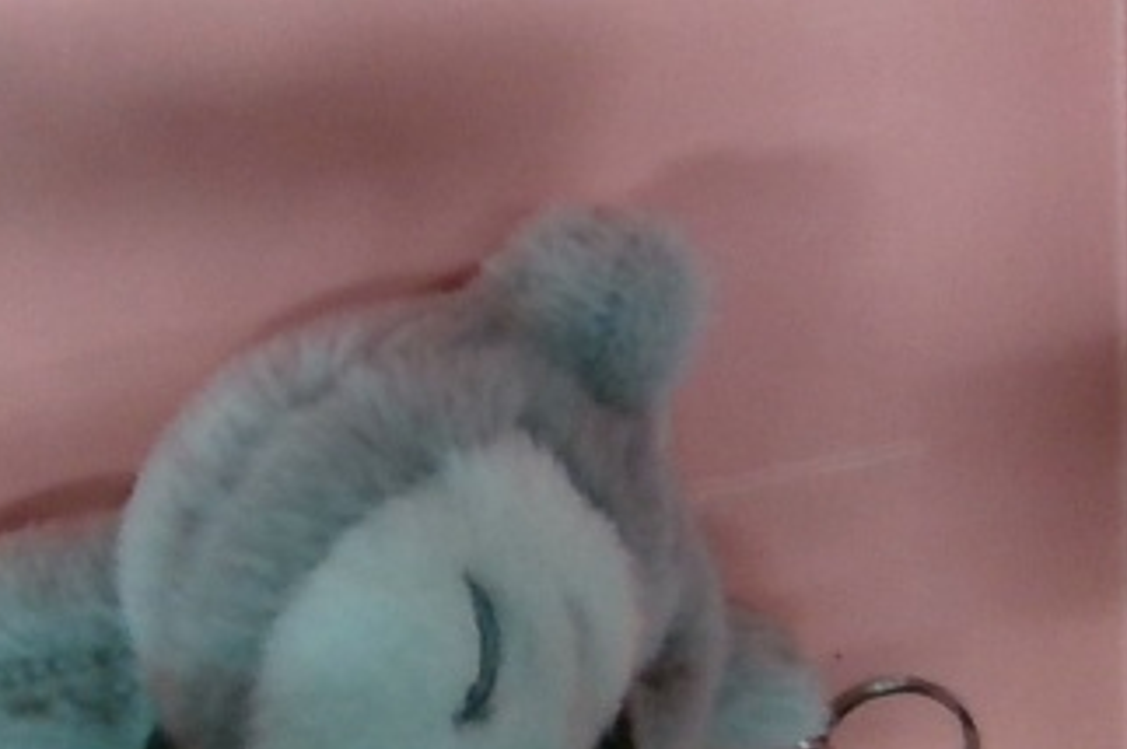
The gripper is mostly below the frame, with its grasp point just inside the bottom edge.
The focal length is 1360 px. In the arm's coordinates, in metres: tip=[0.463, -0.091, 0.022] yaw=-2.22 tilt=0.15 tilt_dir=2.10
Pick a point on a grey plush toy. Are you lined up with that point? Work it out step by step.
Grey plush toy: at (418, 659)
Where the gripper would land: (402, 718)
Error right in the picture ≈ 0.006 m
Error up in the picture ≈ 0.028 m
Picture right, in the arm's axes = (cos(yaw), sin(yaw)) = (cos(-2.22), sin(-2.22)) = (-0.605, -0.797)
Picture up, in the arm's axes = (-sin(yaw), cos(yaw)) = (0.797, -0.605)
Move = error right * picture right + error up * picture up = 0.006 * (-0.605, -0.797) + 0.028 * (0.797, -0.605) = (0.019, -0.022) m
Target = tip + move = (0.463, -0.091) + (0.019, -0.022) = (0.482, -0.113) m
Distance to move = sqrt(0.019^2 + (-0.022)^2) = 0.029 m
Lined up (within 0.02 m)? 0.029 >= 0.02, so no
